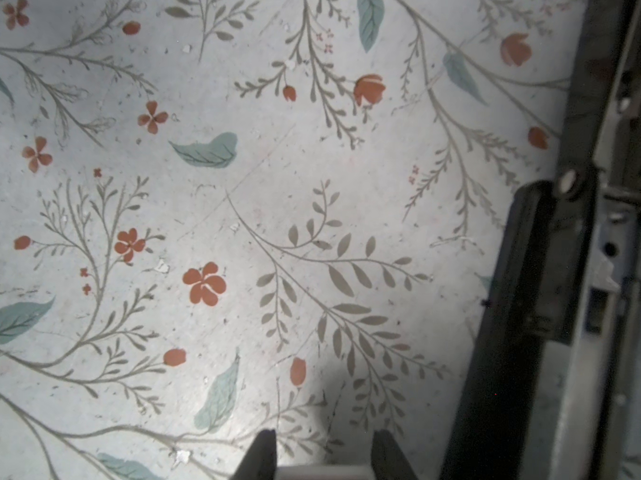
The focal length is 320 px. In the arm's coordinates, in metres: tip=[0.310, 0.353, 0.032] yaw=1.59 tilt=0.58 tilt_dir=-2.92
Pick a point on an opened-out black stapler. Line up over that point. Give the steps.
Opened-out black stapler: at (595, 294)
Spot straight below the gripper: (329, 420)
Error right in the picture ≈ 0.072 m
Error up in the picture ≈ 0.042 m
Picture right, in the arm's axes = (cos(yaw), sin(yaw)) = (cos(1.59), sin(1.59)) = (-0.019, 1.000)
Picture up, in the arm's axes = (-sin(yaw), cos(yaw)) = (-1.000, -0.019)
Move = error right * picture right + error up * picture up = 0.072 * (-0.019, 1.000) + 0.042 * (-1.000, -0.019) = (-0.043, 0.071) m
Target = tip + move = (0.310, 0.353) + (-0.043, 0.071) = (0.267, 0.424) m
Length of the move = sqrt((-0.043)^2 + 0.071^2) = 0.083 m
Lined up to begin with (within 0.02 m)? 0.083 >= 0.02, so no
